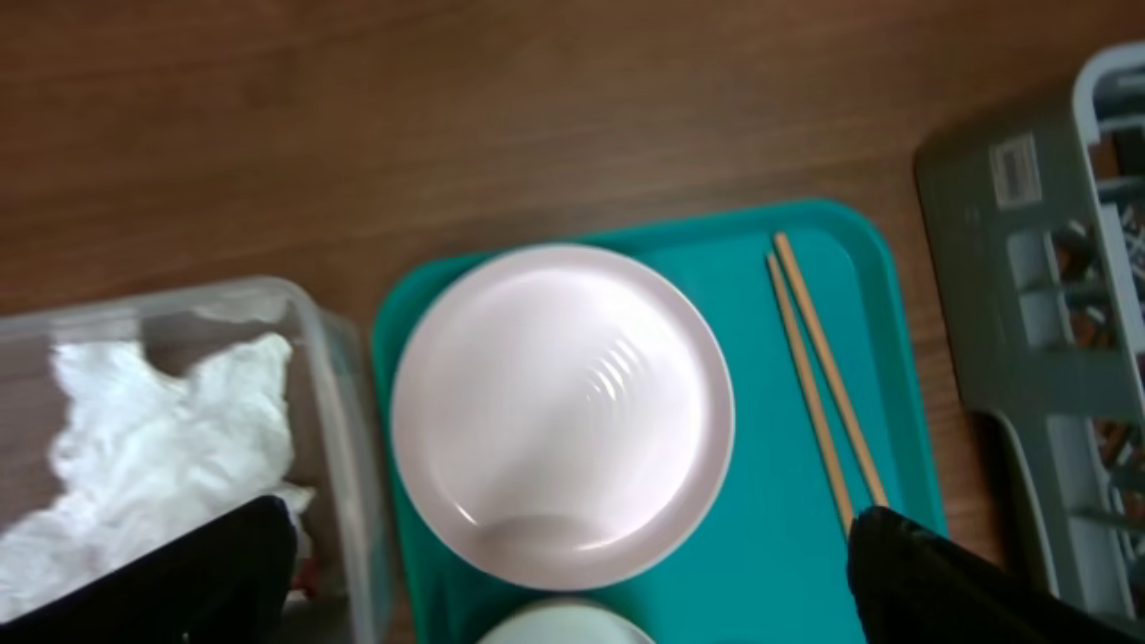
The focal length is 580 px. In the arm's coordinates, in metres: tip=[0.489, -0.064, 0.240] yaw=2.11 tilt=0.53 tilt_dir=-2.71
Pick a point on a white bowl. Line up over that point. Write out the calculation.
White bowl: pixel (566, 410)
Going straight down, the gripper lands at: (545, 412)
Offset right in the picture ≈ 0.011 m
Offset up in the picture ≈ 0.001 m
Picture right, in the arm's axes = (cos(yaw), sin(yaw)) = (cos(2.11), sin(2.11)) = (-0.513, 0.858)
Picture up, in the arm's axes = (-sin(yaw), cos(yaw)) = (-0.858, -0.513)
Move = offset right * picture right + offset up * picture up = 0.011 * (-0.513, 0.858) + 0.001 * (-0.858, -0.513) = (-0.007, 0.009) m
Target = tip + move = (0.489, -0.064) + (-0.007, 0.009) = (0.482, -0.055) m
Distance to move = sqrt((-0.007)^2 + 0.009^2) = 0.011 m
Lined up before moving (within 0.02 m)? 0.011 < 0.02, so yes
